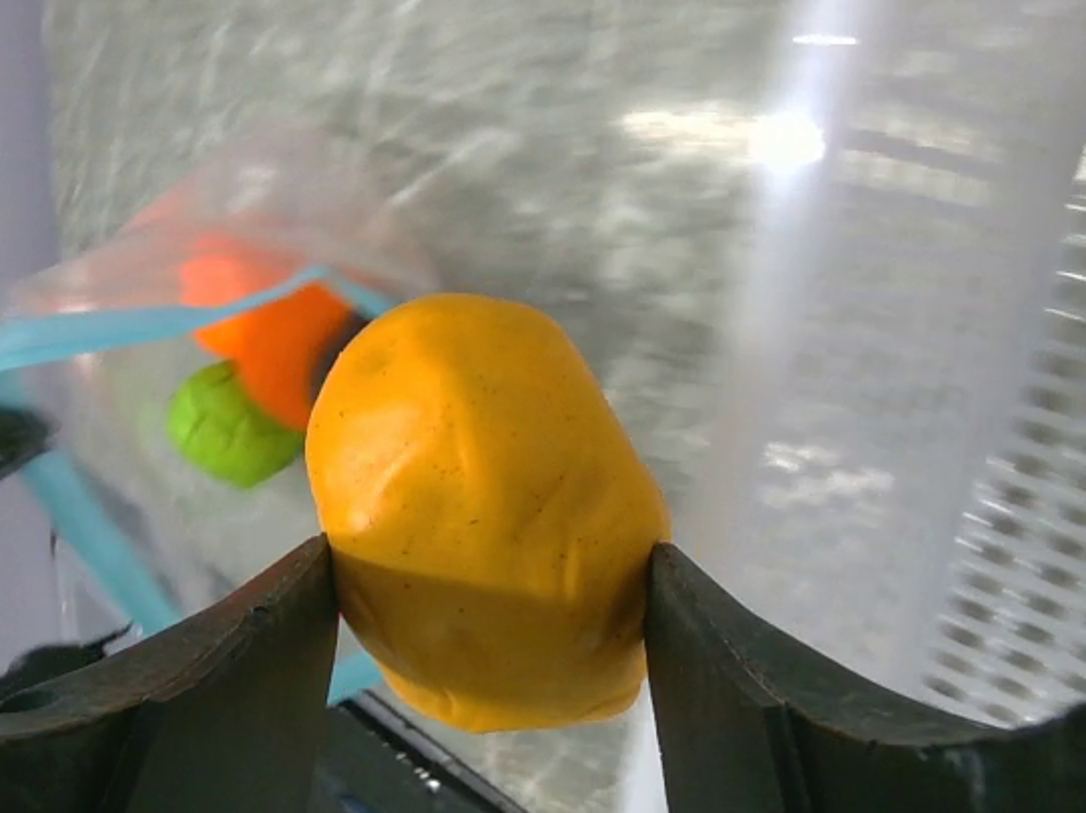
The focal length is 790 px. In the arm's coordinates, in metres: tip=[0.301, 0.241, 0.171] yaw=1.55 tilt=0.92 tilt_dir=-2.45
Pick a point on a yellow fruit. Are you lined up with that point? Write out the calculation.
Yellow fruit: at (492, 512)
Where the gripper would land, going straight down: (491, 557)
Error right in the image ≈ 0.016 m
Error up in the image ≈ 0.015 m
Image right, in the arm's axes = (cos(yaw), sin(yaw)) = (cos(1.55), sin(1.55)) = (0.021, 1.000)
Image up, in the arm's axes = (-sin(yaw), cos(yaw)) = (-1.000, 0.021)
Move = error right × image right + error up × image up = 0.016 × (0.021, 1.000) + 0.015 × (-1.000, 0.021) = (-0.015, 0.016) m
Goal = tip + move = (0.301, 0.241) + (-0.015, 0.016) = (0.286, 0.257) m
Length of the move = √((-0.015)² + 0.016²) = 0.022 m
Lined up (within 0.02 m)? 0.022 ≥ 0.02, so no
